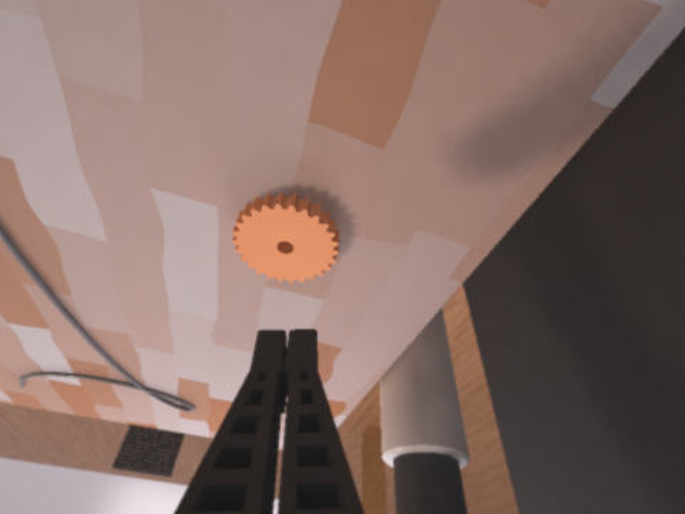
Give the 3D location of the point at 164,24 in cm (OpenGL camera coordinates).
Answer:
(-6.1, 7.8, -11.9)

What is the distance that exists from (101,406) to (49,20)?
0.394m

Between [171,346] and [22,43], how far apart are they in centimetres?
21.1

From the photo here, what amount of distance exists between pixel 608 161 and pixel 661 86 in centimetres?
9.3

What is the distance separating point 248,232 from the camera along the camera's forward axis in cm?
17.2

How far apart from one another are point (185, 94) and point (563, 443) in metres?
0.552

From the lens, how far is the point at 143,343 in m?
0.272

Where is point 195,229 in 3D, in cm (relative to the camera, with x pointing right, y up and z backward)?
(-7.8, 1.4, -18.4)

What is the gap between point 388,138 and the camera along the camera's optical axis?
0.146m

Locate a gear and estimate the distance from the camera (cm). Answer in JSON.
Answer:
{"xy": [286, 227], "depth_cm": 16.8}

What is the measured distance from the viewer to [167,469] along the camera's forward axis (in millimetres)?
2049

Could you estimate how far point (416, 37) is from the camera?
121 mm

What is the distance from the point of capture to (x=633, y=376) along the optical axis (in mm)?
404

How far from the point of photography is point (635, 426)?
1.273 feet

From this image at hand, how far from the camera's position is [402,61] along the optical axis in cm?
12.7
